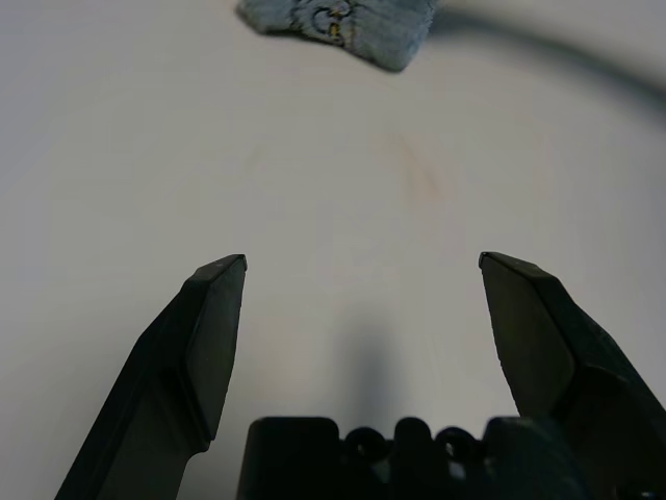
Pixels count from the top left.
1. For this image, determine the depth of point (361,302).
19.6 centimeters
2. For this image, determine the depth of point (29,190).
20.1 centimeters
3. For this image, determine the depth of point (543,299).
8.7 centimeters
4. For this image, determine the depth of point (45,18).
28.7 centimeters
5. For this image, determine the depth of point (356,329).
18.7 centimeters
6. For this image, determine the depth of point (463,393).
17.7 centimeters
